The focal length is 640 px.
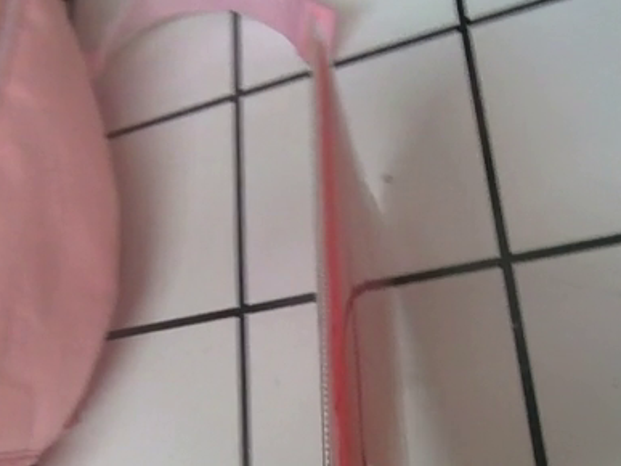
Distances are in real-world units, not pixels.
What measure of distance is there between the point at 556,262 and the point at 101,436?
0.183 meters

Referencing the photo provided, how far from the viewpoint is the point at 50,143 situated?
9.73 inches

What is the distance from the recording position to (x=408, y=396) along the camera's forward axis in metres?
0.208

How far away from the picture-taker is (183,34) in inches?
12.46

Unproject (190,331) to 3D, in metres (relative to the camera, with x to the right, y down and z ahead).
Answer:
(-0.048, 0.039, 0.250)

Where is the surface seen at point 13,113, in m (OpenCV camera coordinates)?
(-0.108, -0.043, 0.236)

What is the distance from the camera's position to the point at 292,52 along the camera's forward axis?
28.6cm

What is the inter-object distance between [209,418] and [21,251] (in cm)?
9.2

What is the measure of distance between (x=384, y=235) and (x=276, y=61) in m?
0.101

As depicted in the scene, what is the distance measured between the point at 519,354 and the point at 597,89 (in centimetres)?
9.8

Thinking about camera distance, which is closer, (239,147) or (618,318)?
(618,318)

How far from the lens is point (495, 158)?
0.230 metres

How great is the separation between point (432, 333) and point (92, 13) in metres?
0.256

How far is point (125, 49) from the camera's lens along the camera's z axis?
1.078 feet

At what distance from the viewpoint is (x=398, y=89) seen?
0.845 ft

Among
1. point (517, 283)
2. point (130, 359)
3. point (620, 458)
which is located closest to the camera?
point (620, 458)

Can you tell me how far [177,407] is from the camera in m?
0.239

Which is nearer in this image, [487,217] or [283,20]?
[487,217]

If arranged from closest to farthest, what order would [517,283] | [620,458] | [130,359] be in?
1. [620,458]
2. [517,283]
3. [130,359]

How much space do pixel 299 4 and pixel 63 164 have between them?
123 mm

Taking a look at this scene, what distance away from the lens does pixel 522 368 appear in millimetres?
198

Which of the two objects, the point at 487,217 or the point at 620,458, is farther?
the point at 487,217

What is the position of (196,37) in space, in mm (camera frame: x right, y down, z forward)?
(-54, -92, 312)
